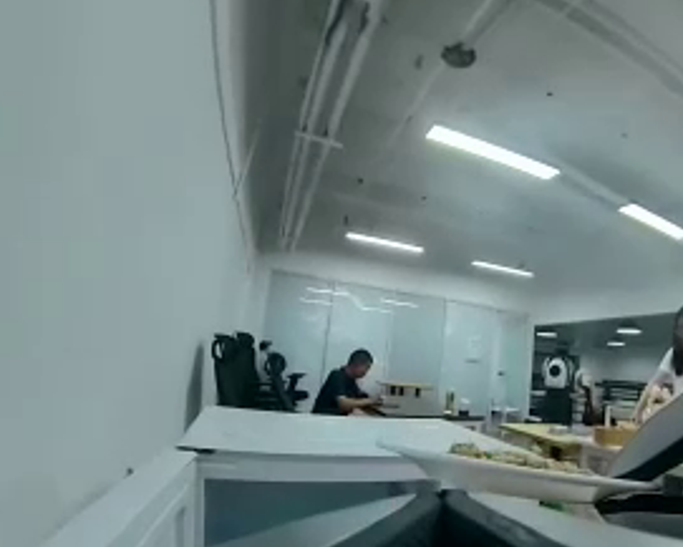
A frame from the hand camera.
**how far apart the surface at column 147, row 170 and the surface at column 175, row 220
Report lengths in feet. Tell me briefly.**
Looks like 1.3 ft.

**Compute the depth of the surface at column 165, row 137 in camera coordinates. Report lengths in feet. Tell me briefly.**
Approximately 3.7 ft.

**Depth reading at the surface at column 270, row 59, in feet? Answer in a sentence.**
I'd say 8.9 ft.

